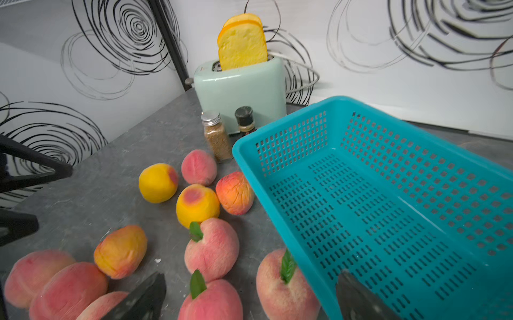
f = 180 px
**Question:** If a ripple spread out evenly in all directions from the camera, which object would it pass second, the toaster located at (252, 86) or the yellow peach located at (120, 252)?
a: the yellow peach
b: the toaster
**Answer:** b: the toaster

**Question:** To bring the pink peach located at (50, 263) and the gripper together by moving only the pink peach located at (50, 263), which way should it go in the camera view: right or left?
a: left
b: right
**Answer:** b: right

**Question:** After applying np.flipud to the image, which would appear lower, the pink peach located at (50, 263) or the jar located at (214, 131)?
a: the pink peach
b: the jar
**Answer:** b: the jar

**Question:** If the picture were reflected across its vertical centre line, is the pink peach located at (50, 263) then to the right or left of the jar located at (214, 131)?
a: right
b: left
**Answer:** a: right

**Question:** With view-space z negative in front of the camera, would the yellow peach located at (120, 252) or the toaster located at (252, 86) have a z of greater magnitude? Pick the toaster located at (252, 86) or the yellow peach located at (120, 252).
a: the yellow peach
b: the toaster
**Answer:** b: the toaster

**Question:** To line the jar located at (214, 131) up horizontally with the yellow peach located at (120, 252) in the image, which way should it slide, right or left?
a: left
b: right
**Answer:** a: left

